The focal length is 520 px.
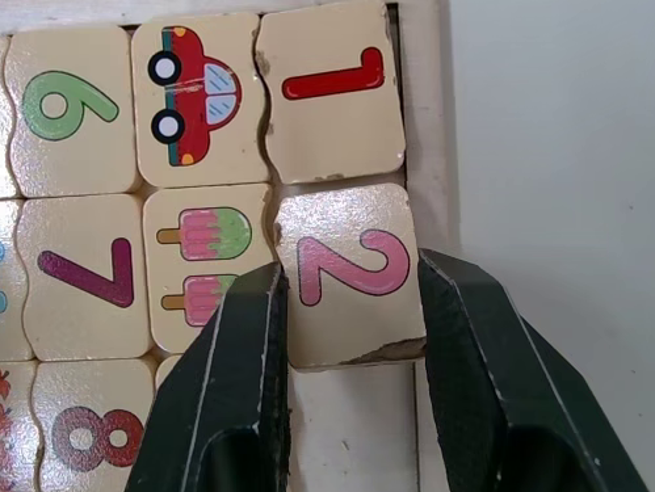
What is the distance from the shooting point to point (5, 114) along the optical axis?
0.342ft

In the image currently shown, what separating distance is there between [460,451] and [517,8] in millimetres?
86

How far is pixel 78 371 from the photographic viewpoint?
10.8 centimetres

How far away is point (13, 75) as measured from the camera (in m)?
0.10

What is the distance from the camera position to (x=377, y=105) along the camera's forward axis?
102 millimetres

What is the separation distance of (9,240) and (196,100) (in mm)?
50

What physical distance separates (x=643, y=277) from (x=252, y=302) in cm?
8.3

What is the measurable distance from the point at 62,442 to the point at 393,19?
0.375ft

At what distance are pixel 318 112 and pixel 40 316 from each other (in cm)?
7.4

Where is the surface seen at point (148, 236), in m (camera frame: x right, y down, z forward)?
(-0.037, -0.002, 0.106)

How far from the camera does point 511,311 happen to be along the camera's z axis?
0.253ft

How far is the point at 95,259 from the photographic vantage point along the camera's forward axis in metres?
0.11

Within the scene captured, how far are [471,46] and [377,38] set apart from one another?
0.79 inches

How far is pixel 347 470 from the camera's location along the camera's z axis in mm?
112

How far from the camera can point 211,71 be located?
0.10m

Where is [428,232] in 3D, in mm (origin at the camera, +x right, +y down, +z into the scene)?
(21, -3, 107)

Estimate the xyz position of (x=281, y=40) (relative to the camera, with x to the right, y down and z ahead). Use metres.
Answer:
(-0.009, -0.041, 0.102)

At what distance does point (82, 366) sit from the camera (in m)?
0.11
